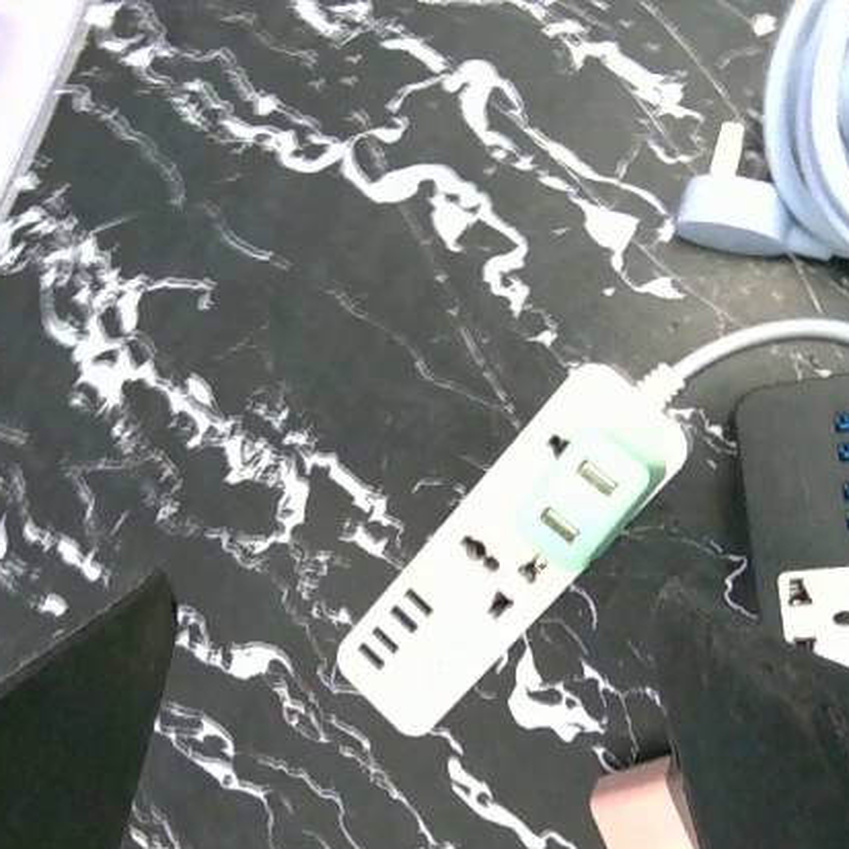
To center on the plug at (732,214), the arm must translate right.
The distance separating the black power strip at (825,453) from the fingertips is 16.9cm.
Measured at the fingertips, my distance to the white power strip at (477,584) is 15.2cm.
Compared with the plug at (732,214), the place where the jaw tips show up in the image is lower.
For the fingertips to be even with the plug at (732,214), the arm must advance 14.6cm.
